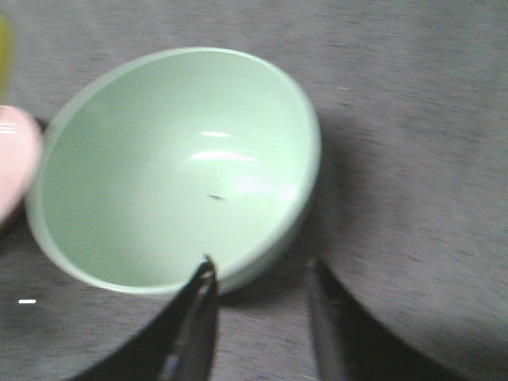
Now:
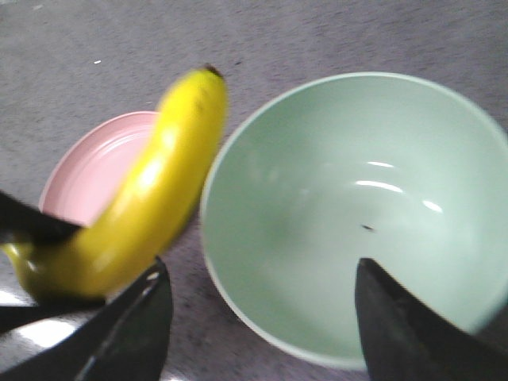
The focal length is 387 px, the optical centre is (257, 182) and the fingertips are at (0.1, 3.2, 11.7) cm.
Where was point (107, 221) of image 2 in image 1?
out of view
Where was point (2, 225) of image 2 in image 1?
out of view
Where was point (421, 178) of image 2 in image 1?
[254, 144]
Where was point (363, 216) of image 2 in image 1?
[212, 186]
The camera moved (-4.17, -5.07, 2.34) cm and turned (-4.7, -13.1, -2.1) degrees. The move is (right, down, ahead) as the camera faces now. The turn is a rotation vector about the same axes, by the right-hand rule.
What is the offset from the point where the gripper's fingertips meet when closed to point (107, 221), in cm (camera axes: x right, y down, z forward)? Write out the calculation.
Match in image 1: out of view, so can't triangulate
Estimated depth ≈ 21.3 cm
Right of the camera = (x − centre x) × depth ÷ focal length = (107 − 257) × 21.3 ÷ 387 = -8.3 cm
Down from the camera = (y − centre y) × depth ÷ focal length = (221 − 182) × 21.3 ÷ 387 = 2.1 cm
From the fingertips = (right, down, depth) − fingertips = (-8.3, 2.1, 21.3) − (0.1, 3.2, 11.7) = (-8.4, -1.1, 9.6) cm
Between the fingers? no
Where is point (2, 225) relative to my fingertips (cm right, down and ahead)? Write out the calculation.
Match in image 1: out of view, so can't triangulate
Estimated depth ≈ 21.0 cm
Right of the camera ≈ -13.6 cm
Down from the camera ≈ 2.3 cm
From the fingertips = (right, down, depth) − fingertips = (-13.6, 2.3, 21.0) − (0.1, 3.2, 11.7) = (-13.7, -0.9, 9.3) cm
Between the fingers? no
